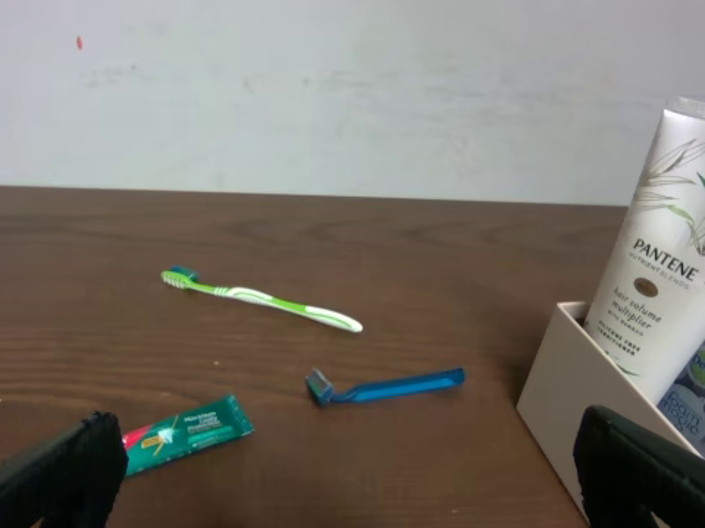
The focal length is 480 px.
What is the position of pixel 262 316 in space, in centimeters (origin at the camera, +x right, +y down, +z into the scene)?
(-7.6, 4.4, 39.9)

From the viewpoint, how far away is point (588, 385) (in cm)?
26.1

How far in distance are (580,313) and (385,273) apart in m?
0.215

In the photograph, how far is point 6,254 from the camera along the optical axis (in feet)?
1.441

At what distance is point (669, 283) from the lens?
0.769 ft

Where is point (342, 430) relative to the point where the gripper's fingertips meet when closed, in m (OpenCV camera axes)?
(-0.003, 0.074, 0.212)

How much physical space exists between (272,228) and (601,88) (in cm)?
44.3

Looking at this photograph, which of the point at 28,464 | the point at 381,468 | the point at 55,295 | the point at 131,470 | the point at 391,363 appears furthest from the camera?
the point at 55,295

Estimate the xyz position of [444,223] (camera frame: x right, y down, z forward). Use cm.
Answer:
(11.2, -4.9, 58.8)

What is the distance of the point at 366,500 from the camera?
0.267 meters

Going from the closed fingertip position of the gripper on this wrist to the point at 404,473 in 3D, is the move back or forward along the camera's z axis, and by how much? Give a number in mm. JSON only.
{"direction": "forward", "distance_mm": 189}

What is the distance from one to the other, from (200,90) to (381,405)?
1.349 ft

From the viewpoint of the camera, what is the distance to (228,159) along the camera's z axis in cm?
58.6

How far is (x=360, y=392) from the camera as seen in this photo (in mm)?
326

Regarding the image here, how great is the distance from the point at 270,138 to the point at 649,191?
43.6cm

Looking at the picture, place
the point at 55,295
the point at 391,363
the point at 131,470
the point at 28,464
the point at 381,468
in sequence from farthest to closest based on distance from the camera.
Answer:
the point at 55,295 > the point at 391,363 > the point at 381,468 > the point at 131,470 > the point at 28,464

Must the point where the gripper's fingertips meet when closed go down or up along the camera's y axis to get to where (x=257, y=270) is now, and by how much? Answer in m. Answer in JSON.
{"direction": "up", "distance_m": 0.028}

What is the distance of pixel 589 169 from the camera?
66.0 cm

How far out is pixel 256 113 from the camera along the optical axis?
561mm

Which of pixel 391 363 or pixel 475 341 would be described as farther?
pixel 475 341

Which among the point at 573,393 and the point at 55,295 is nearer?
the point at 573,393

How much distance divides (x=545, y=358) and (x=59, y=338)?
347 millimetres

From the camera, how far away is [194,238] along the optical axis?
1.645 ft

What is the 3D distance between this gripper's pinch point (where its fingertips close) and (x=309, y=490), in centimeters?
19.8

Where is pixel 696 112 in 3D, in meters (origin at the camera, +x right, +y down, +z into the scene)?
(0.159, -0.070, 0.223)

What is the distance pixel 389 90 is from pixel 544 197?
273 millimetres

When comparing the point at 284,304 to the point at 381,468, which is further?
the point at 284,304
